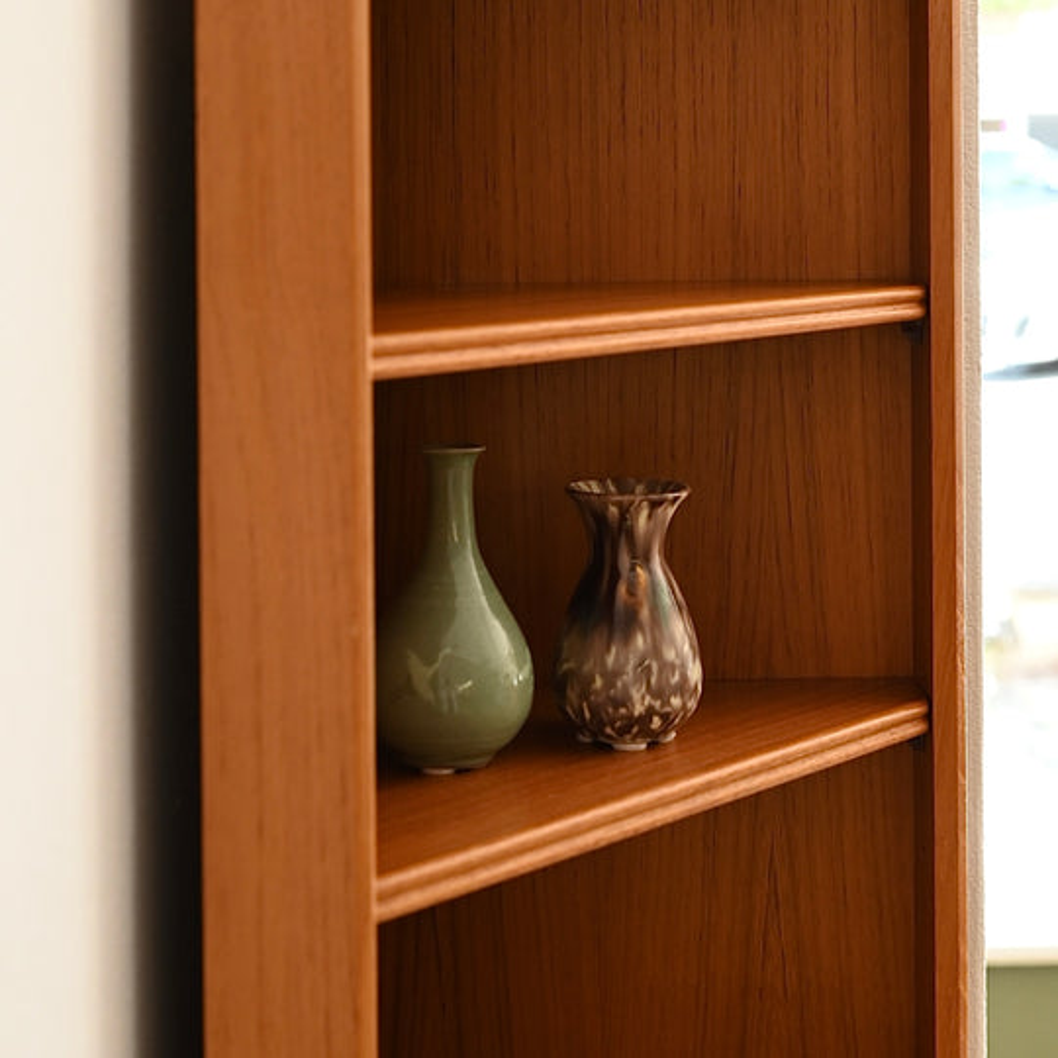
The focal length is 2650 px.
What's the depth of the brown mottled vase at pixel (627, 622) in this frame? A rough figure will do.
=> I'd say 6 feet.
What's the depth of point (518, 18) in this frame? A rough figure will do.
=> I'd say 6 feet.
What's the depth of the celadon glazed vase at pixel (453, 641) in this frame? A rough figure will do.
=> I'd say 5 feet.
